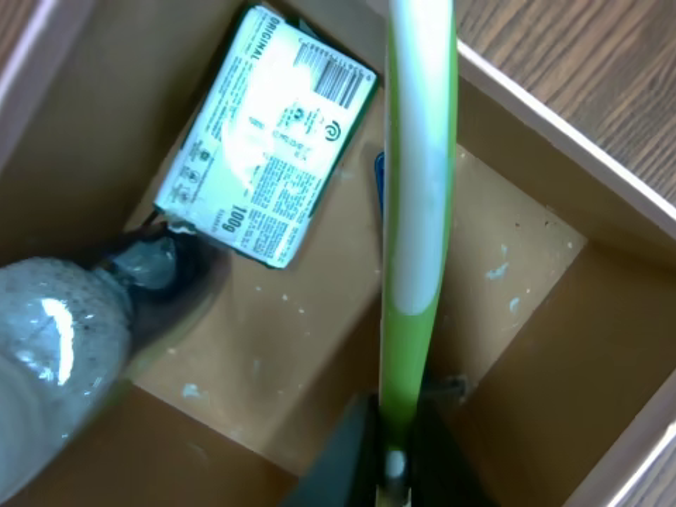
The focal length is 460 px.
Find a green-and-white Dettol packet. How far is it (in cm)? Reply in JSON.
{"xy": [240, 192], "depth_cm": 17.7}
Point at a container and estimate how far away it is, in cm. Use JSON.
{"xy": [606, 311], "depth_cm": 17.5}
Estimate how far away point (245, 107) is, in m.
0.17
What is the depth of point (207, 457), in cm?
20.9
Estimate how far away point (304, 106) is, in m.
0.17
